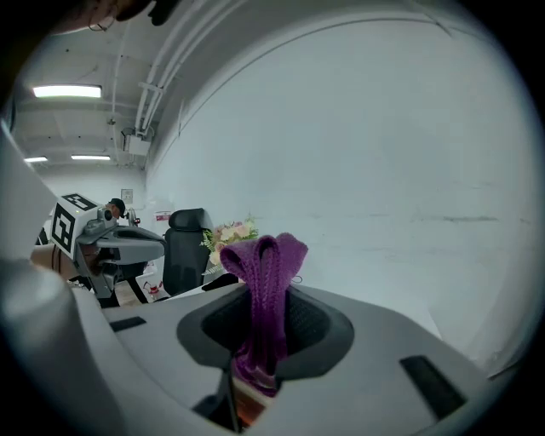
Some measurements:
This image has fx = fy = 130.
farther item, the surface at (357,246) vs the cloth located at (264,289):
The surface at (357,246).
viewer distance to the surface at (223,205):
28 inches.
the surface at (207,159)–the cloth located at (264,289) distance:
38 inches.
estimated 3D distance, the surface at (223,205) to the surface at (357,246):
27 inches.
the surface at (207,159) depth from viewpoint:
32 inches.
